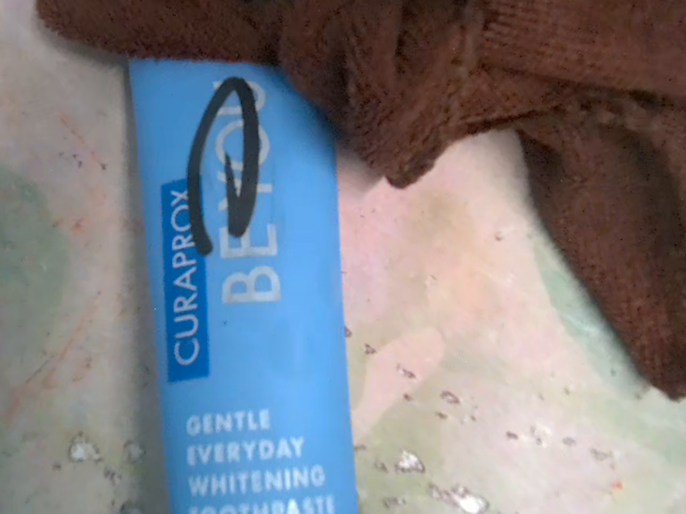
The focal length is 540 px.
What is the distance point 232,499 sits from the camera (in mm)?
78

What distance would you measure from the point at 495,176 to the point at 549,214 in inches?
0.50

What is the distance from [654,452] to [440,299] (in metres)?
0.048

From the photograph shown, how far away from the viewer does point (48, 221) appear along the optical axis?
0.101 metres

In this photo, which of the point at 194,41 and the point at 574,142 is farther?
the point at 574,142

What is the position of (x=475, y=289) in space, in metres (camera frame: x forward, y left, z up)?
(0.113, -0.025, -0.006)

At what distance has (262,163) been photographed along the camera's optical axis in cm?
8.6

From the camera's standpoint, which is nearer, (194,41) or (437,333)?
(194,41)

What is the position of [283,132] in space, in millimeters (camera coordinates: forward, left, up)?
(87, 10, 19)

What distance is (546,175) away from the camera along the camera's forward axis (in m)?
0.116

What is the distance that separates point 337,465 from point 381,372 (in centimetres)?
2.4

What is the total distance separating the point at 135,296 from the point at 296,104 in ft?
0.153

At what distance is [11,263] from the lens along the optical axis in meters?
0.099

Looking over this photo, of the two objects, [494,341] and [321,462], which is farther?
[494,341]

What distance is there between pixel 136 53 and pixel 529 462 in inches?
3.95

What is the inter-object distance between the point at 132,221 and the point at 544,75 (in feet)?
0.263

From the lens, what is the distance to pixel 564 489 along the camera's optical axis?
0.110 m

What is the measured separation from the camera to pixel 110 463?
0.097 meters

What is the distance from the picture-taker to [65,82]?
105 mm

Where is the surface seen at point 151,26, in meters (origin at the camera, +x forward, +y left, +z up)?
(0.086, 0.033, 0.036)

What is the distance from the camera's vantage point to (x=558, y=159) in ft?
0.373
